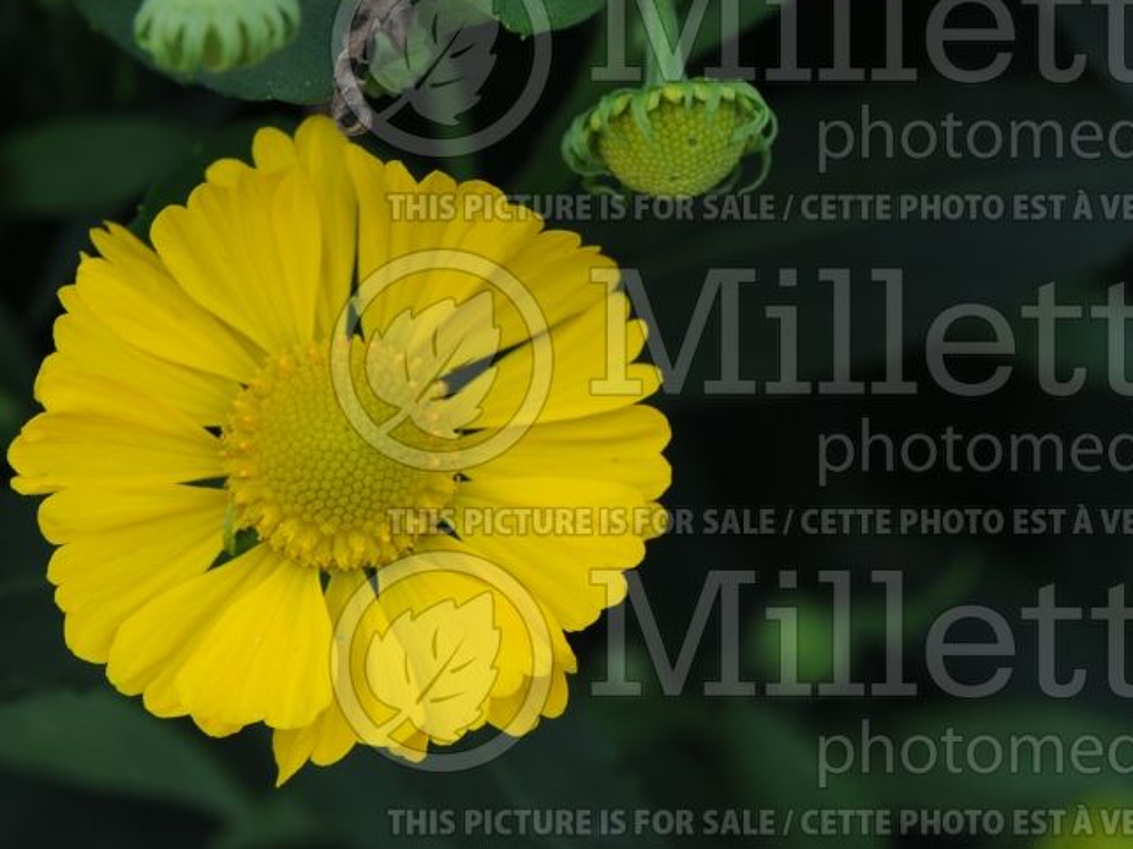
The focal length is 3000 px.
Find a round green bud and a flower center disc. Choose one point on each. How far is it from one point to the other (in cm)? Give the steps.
Round green bud: at (672, 136), depth ≈ 21.6 cm
Flower center disc: at (323, 469), depth ≈ 23.4 cm
Difference in the image plane ≈ 3.6 cm
Depth difference = 23.4 - 21.6 = 1.8 cm
Straight-line distance = sqrt(difference in the image plane^2 + depth difference^2) = sqrt(3.6^2 + 1.8^2) = 4.0 cm
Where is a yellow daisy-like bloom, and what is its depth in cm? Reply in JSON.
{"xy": [342, 451], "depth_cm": 23.4}
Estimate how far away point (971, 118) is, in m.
0.267
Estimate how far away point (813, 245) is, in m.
0.265
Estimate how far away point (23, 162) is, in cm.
27.0
